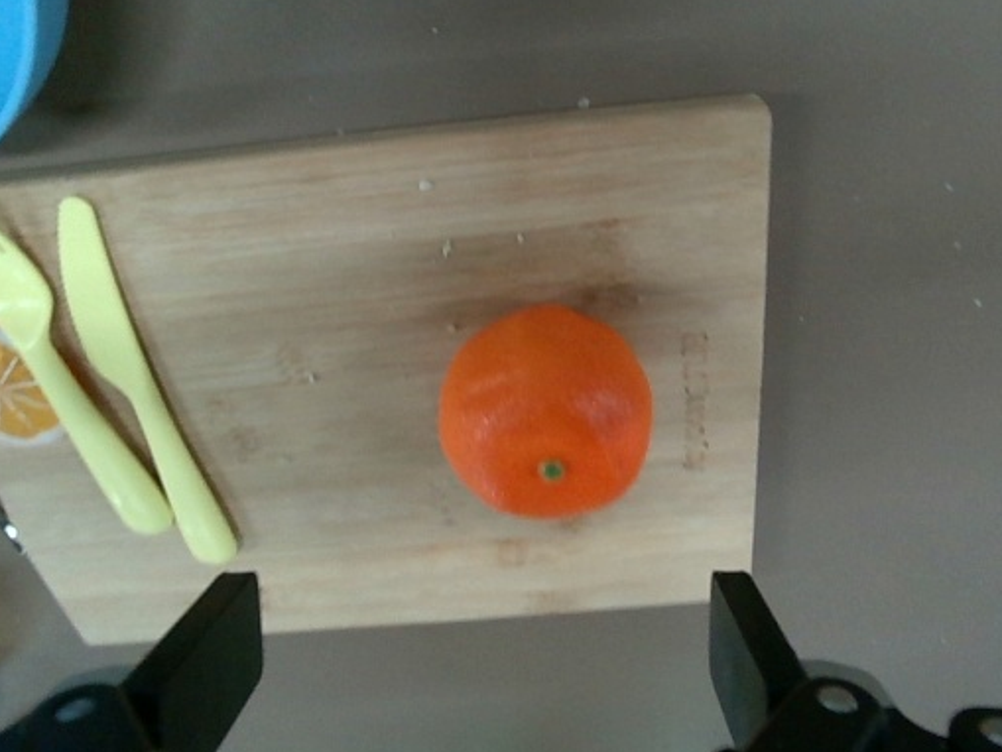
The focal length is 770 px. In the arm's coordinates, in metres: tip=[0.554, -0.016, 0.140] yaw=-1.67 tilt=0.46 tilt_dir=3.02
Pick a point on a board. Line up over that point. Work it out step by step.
Board: at (335, 272)
Spot straight below the gripper: (505, 326)
Gap right in the picture: about -0.061 m
Gap up in the picture: about 0.007 m
Picture right, in the arm's axes = (cos(yaw), sin(yaw)) = (cos(-1.67), sin(-1.67)) = (-0.099, -0.995)
Picture up, in the arm's axes = (-sin(yaw), cos(yaw)) = (0.995, -0.099)
Move = gap right * picture right + gap up * picture up = -0.061 * (-0.099, -0.995) + 0.007 * (0.995, -0.099) = (0.013, 0.060) m
New position = tip + move = (0.554, -0.016) + (0.013, 0.060) = (0.567, 0.044) m
Length of the move = sqrt(0.013^2 + 0.060^2) = 0.061 m
Lined up already (within 0.02 m)? 0.061 >= 0.02, so no
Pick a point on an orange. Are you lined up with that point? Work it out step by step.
Orange: at (548, 412)
Spot straight below the gripper: (505, 326)
Gap right in the picture: about 0.013 m
Gap up in the picture: about -0.013 m
Picture right, in the arm's axes = (cos(yaw), sin(yaw)) = (cos(-1.67), sin(-1.67)) = (-0.099, -0.995)
Picture up, in the arm's axes = (-sin(yaw), cos(yaw)) = (0.995, -0.099)
Move = gap right * picture right + gap up * picture up = 0.013 * (-0.099, -0.995) + (-0.013) * (0.995, -0.099) = (-0.014, -0.012) m
New position = tip + move = (0.554, -0.016) + (-0.014, -0.012) = (0.540, -0.028) m
Length of the move = sqrt((-0.014)^2 + (-0.012)^2) = 0.018 m
Lined up (within 0.02 m)? 0.018 < 0.02, so yes
